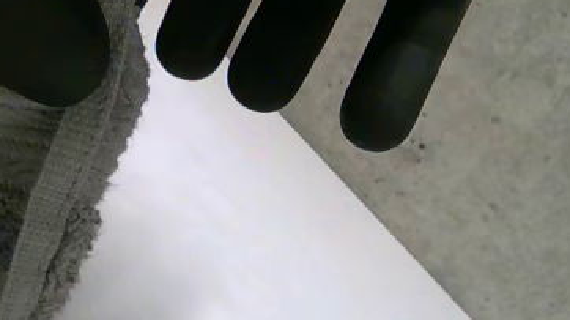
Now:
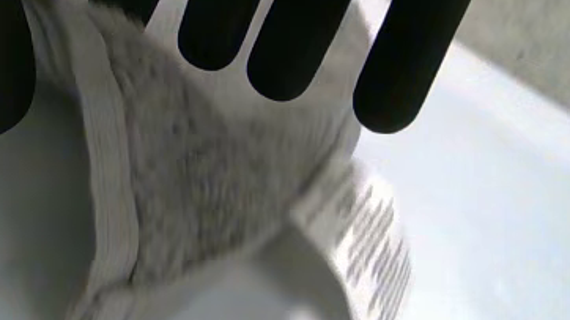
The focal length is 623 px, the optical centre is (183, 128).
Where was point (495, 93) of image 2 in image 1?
out of view
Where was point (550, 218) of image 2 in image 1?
out of view
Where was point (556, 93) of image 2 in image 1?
out of view
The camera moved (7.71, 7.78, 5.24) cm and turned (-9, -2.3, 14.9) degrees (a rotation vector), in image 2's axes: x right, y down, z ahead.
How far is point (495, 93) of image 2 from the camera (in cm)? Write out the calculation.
In image 1: out of view, so can't triangulate
Depth by eye ~ 41.9 cm
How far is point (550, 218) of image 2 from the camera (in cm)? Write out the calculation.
In image 1: out of view, so can't triangulate
Depth by eye ~ 26.4 cm
